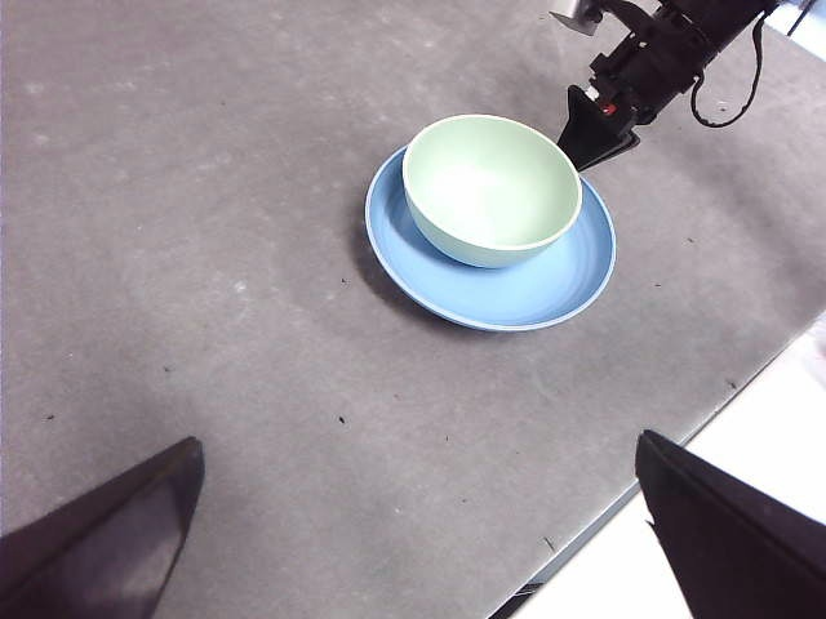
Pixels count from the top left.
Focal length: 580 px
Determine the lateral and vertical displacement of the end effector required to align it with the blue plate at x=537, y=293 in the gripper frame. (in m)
right by 0.095 meters, down by 0.088 meters
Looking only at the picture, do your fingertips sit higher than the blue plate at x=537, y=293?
no
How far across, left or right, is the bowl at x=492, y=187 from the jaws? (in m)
right by 0.060 meters
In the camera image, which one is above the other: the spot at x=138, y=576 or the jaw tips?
the jaw tips
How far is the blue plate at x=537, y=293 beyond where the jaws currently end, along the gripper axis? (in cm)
36.1 centimeters
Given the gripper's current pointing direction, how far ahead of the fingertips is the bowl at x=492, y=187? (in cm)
42.0 centimeters
